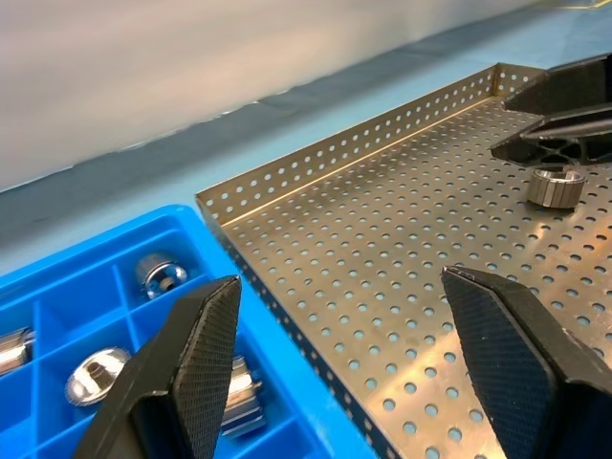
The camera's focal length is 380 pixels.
How far is the point at (200,120) beyond the roller at pixel (554,186) as seen from the camera?
[a] 0.34 m [b] 1.31 m [c] 0.66 m [d] 0.17 m
Answer:
[a] 0.34 m
How far into the scene is the point at (438,168), counting from the camera?
[a] 0.09 m [b] 0.38 m [c] 0.19 m
Answer:
[b] 0.38 m
Which of the point at (594,405) and the point at (437,352) is the camera farther from?
[a] the point at (594,405) [b] the point at (437,352)
Answer:
[b] the point at (437,352)
Identify whichever of the point at (153,343) and the point at (339,359) lies farther from the camera.
[a] the point at (339,359) [b] the point at (153,343)
Answer:
[a] the point at (339,359)
What is the depth value of the point at (77,214)?
[a] 0.43 m [b] 0.24 m
Answer:
[a] 0.43 m
What's the length of the vector from the roller at pixel (554,186) to the point at (437,352)?
[a] 0.41 m [b] 0.17 m [c] 0.27 m [d] 0.11 m
Answer:
[b] 0.17 m
